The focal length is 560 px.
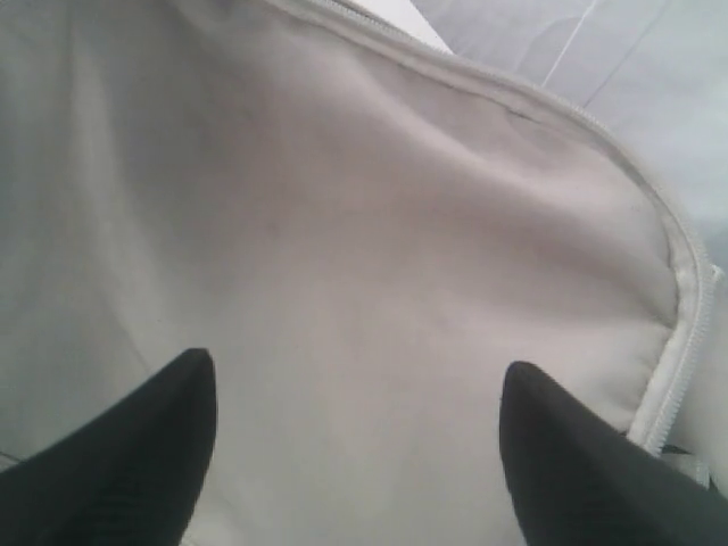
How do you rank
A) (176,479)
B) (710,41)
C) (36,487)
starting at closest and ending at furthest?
(36,487) < (176,479) < (710,41)

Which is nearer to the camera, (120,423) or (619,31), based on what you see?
(120,423)

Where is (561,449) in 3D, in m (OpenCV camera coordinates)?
(0.032, 0.032, 0.092)

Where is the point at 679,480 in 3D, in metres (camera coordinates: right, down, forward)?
(0.043, 0.031, 0.076)

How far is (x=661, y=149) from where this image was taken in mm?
513

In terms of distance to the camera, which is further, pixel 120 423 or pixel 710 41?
pixel 710 41

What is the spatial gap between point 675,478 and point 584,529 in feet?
0.051

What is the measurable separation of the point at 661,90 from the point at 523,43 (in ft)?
0.539

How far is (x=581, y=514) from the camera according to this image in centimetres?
8.4

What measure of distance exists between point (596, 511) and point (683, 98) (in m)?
0.511

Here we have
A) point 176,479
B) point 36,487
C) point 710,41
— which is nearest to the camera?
point 36,487

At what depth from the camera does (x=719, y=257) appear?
46.8cm

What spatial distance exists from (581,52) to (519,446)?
0.541m

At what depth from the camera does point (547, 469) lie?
0.096 metres

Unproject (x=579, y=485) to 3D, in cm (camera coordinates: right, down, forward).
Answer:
(3.3, 3.5, 8.5)

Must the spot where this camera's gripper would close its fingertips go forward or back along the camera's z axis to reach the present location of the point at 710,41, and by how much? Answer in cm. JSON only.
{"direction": "forward", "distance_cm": 33.8}

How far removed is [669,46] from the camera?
487 millimetres

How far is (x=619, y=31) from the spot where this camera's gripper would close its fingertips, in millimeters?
523

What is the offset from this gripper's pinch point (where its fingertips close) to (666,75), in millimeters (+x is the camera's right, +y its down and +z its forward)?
(268, -186, 379)

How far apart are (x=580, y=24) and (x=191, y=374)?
0.568 metres

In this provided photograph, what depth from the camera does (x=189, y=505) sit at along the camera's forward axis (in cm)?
10.6

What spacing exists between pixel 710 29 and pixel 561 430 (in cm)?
48.6

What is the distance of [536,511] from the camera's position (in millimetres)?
101

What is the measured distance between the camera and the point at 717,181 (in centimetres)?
47.0

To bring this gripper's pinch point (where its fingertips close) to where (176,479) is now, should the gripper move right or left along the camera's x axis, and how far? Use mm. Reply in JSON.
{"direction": "left", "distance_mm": 32}

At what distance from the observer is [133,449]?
0.080 m
